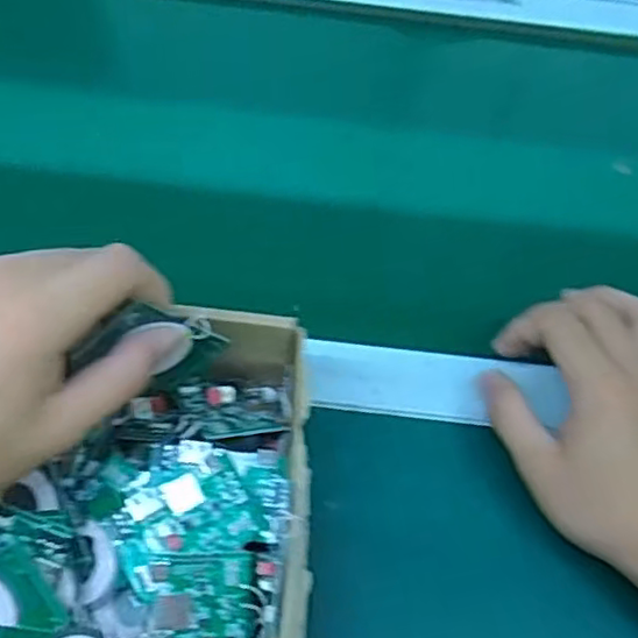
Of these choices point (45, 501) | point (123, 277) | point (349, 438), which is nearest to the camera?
point (123, 277)

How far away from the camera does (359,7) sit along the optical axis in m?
0.62

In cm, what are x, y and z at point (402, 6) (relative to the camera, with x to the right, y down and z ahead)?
(6.7, -25.2, 61.1)

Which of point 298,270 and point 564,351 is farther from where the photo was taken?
point 298,270

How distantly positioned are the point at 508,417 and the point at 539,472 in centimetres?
3.2

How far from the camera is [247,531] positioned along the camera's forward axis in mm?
327

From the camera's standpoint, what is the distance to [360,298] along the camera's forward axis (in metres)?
0.87

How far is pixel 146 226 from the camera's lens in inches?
32.99

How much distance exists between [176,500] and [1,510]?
7.3 cm

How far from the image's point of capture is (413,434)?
410 mm

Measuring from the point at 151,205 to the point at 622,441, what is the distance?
60.5 centimetres

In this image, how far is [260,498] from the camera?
0.34 m

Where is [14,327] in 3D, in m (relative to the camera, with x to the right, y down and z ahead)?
(-0.104, 0.003, 0.251)

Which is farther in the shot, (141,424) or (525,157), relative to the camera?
(525,157)

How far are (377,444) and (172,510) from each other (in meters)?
0.13

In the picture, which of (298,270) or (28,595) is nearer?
(28,595)

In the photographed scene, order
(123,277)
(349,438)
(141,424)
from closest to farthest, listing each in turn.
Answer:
(123,277)
(141,424)
(349,438)

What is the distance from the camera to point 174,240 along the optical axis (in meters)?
0.86

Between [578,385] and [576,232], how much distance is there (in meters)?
0.50

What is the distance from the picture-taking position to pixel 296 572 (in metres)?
0.30

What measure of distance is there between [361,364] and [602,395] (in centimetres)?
13.0

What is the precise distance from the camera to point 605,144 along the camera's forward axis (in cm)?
77.2

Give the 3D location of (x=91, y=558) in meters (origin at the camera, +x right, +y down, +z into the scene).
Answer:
(-0.099, 0.105, 0.318)
